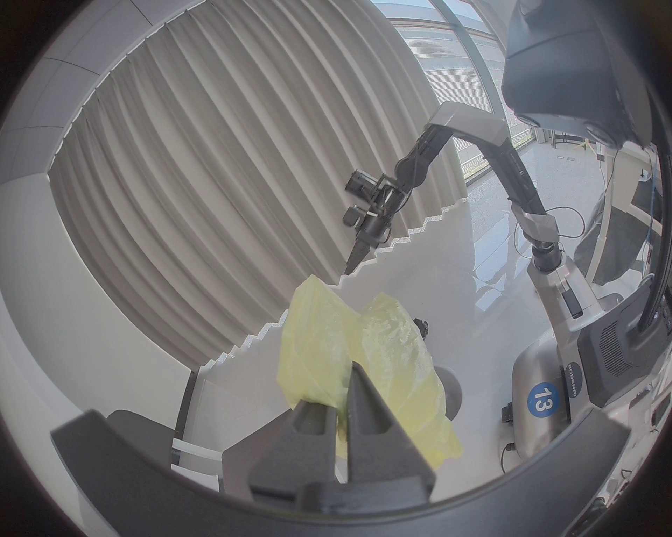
What's farther from the viewpoint: point column 189, row 331 or point column 469, row 253? point column 189, row 331
What's farther from the viewpoint: point column 281, row 107 or point column 392, row 125? point column 392, row 125
please estimate depth for point column 273, row 198 114.2 cm
